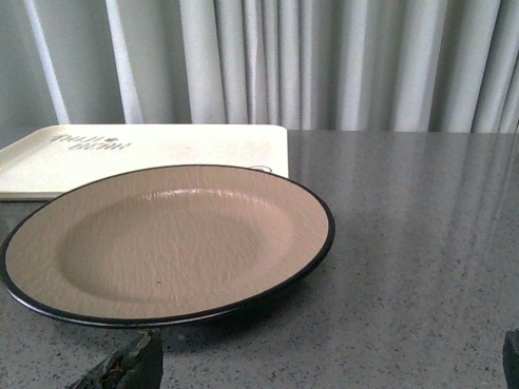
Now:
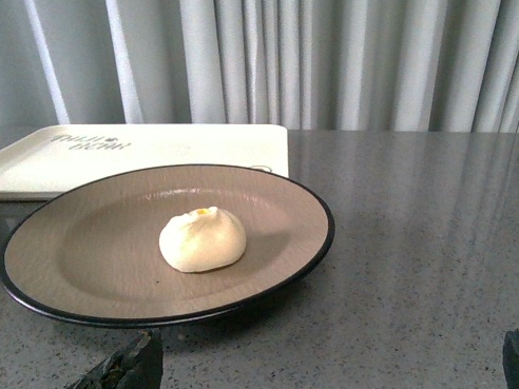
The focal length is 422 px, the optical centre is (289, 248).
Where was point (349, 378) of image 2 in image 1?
[350, 379]
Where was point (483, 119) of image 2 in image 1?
[482, 120]
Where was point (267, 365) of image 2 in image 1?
[267, 365]
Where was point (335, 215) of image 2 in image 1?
[335, 215]
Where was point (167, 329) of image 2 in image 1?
[167, 329]
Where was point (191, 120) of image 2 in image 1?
[191, 121]
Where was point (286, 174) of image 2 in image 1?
[286, 174]
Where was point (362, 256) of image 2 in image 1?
[362, 257]
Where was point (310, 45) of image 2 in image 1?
[310, 46]
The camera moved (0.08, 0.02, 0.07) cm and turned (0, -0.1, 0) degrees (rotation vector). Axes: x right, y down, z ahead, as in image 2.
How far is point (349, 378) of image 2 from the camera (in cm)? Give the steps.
Same point in image 1: (350, 379)
Lens distortion: small
With the camera's turn undone = (350, 379) rotated by (0, 0.1, 0) degrees = (351, 379)
Disparity in x = 351 − 349 = 2 px, too small to triangulate
Depth by eye ≈ 23.8 cm
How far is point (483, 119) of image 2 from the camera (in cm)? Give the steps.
Same point in image 1: (482, 120)
Lens distortion: small
With the camera's turn undone = (482, 120) rotated by (0, 0.1, 0) degrees = (483, 120)
Disparity in y = 120 − 119 = 1 px, too small to triangulate
Depth by eye ≈ 70.7 cm
